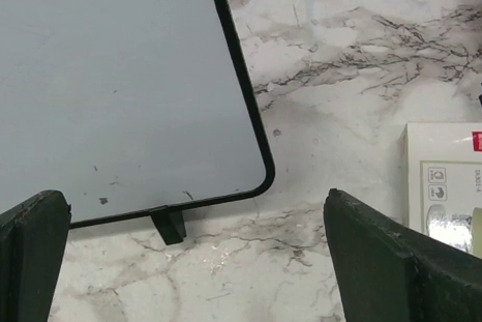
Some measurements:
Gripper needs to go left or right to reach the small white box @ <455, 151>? Right
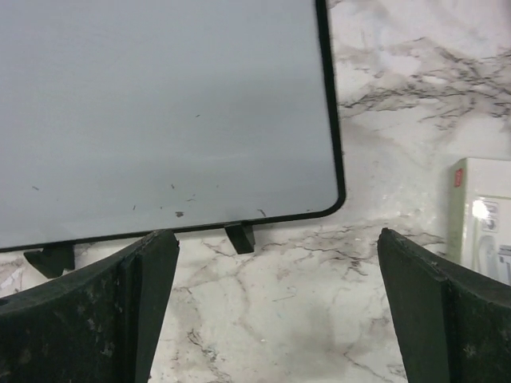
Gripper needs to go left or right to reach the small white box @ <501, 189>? Right
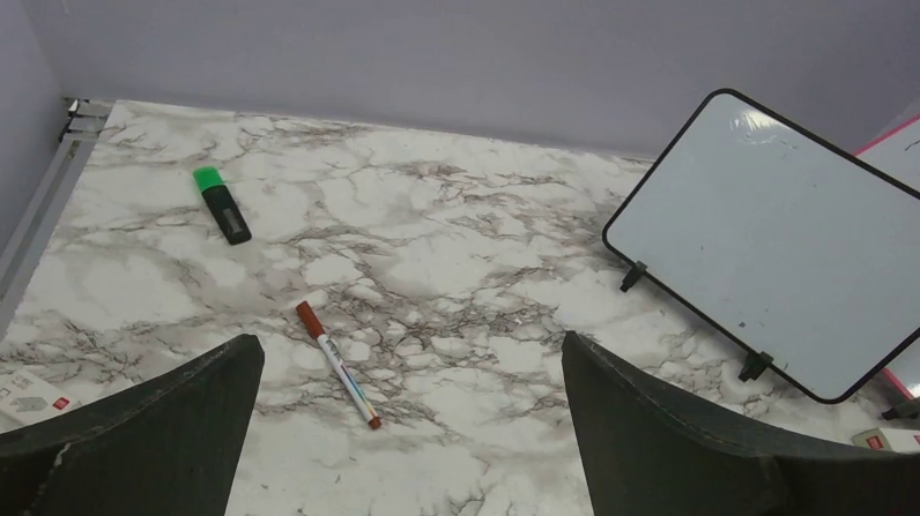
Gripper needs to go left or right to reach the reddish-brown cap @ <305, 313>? Left
